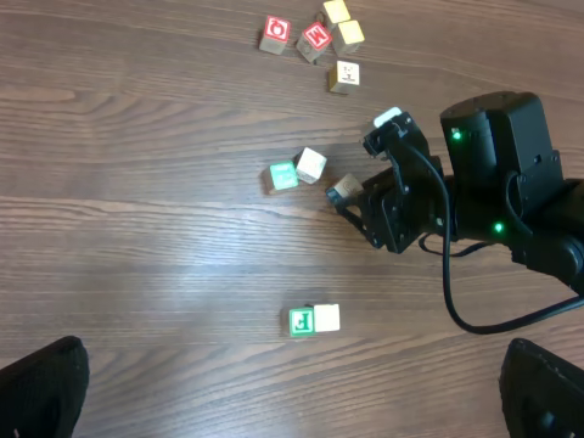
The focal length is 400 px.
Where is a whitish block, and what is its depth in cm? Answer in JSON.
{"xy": [309, 166], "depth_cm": 47.4}
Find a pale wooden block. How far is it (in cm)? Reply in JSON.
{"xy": [344, 72], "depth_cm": 50.7}
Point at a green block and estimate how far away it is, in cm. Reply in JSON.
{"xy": [302, 315], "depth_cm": 44.6}
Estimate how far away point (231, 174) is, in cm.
47.6
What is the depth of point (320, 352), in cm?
47.8
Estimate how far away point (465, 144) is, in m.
0.31
